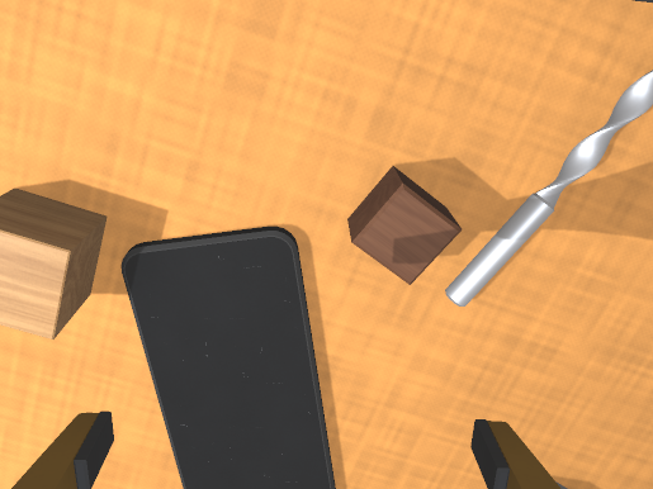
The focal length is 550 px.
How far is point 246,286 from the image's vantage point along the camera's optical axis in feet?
0.705

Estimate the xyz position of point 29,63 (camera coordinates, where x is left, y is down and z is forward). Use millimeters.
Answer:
(104, -64, 190)

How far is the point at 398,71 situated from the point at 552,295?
11.0 cm

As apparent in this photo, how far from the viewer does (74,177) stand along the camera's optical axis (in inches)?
8.09

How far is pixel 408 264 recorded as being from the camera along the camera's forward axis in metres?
0.193

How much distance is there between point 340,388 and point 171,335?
7.6cm

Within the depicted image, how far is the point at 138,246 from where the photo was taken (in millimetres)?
211

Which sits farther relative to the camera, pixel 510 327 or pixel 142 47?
pixel 510 327

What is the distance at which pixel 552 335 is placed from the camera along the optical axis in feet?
0.773

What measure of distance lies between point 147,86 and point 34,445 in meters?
0.175

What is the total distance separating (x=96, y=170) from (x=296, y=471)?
15.6 cm

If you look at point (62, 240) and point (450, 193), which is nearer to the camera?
point (62, 240)

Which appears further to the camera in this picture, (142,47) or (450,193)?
(450,193)

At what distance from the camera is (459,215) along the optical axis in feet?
0.705

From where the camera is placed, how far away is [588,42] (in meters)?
0.192

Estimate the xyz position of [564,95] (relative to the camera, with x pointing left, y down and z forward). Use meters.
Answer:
(-0.084, -0.053, 0.199)

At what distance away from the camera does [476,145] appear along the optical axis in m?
0.205
